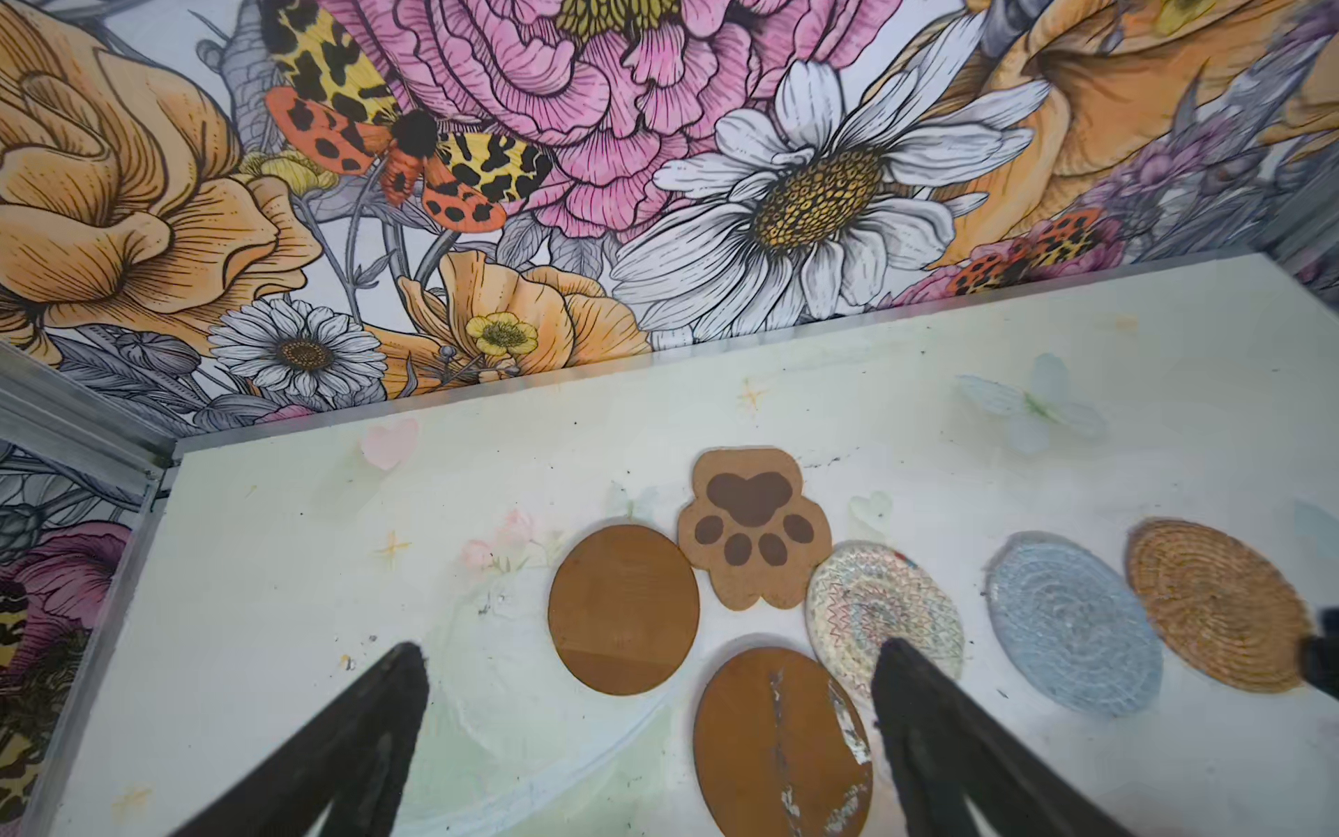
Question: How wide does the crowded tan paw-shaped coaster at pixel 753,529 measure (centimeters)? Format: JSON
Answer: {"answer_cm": 11.9}

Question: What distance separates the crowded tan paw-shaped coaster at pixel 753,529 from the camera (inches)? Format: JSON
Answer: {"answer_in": 14.6}

